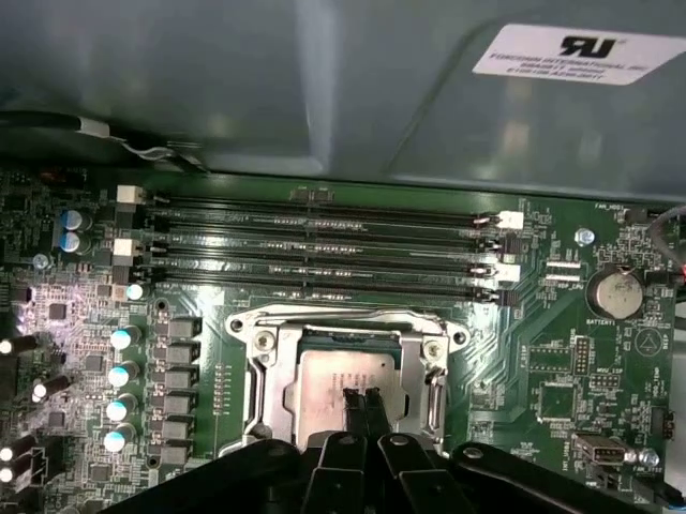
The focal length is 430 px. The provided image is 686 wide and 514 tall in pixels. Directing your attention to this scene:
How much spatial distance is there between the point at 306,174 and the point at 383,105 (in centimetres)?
8.3

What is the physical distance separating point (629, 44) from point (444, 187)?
11.4 centimetres

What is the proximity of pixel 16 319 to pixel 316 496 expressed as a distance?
0.541 feet

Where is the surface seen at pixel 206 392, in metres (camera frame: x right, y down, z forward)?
(-0.057, 0.054, 0.180)

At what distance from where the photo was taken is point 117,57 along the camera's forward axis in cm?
9.1

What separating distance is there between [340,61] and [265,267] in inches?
4.42

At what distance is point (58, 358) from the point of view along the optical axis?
0.18 metres

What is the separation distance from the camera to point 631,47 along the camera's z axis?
68 millimetres

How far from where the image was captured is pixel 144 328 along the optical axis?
179mm

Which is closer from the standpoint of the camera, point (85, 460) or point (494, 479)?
point (494, 479)

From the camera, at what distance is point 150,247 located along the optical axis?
0.17 metres

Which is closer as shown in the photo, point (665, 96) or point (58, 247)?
point (665, 96)

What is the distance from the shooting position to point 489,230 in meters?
0.18

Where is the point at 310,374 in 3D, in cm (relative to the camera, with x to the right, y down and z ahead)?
(-1.3, 4.5, 17.4)

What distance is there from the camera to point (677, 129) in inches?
4.07

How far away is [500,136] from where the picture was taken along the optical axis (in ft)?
0.38

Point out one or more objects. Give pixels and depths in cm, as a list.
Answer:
- coin battery [619, 288]: 18.0 cm
- cpu [348, 380]: 17.3 cm

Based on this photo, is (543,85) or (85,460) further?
(85,460)
